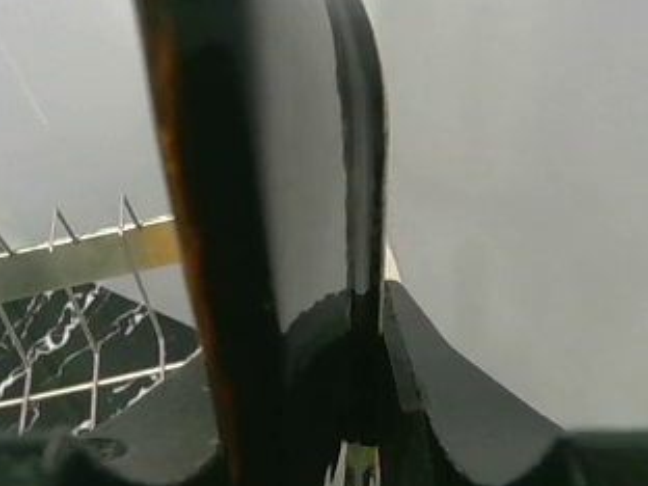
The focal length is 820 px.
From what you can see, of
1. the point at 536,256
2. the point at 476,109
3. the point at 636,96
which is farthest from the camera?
the point at 536,256

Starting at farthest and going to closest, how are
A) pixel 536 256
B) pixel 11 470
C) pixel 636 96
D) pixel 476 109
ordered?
pixel 536 256
pixel 476 109
pixel 636 96
pixel 11 470

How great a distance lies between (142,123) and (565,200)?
1.053ft

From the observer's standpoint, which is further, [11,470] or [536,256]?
[536,256]

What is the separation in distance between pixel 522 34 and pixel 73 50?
13.72 inches

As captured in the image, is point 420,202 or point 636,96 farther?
point 420,202

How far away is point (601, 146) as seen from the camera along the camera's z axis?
0.40 meters

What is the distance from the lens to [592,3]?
0.34 m

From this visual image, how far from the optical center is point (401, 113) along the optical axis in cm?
45.3

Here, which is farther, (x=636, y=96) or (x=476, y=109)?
(x=476, y=109)

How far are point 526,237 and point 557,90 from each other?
0.11 m

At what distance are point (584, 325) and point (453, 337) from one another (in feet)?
0.36

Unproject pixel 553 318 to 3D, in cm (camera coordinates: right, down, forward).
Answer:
(14.3, 4.7, 50.7)

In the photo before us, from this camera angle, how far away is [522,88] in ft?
1.30

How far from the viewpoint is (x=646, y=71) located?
35.3 centimetres

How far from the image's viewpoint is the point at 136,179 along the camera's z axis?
0.67 metres

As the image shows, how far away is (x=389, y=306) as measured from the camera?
125 mm

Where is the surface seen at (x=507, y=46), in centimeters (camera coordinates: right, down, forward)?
(8.9, -9.5, 38.4)

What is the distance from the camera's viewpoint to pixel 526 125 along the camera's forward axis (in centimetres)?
41.1

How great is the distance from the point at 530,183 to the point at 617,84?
85 millimetres

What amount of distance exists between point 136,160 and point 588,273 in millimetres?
362

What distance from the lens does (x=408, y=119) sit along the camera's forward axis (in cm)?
45.4

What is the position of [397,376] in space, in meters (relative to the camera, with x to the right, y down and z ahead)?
(0.009, 0.016, 0.096)
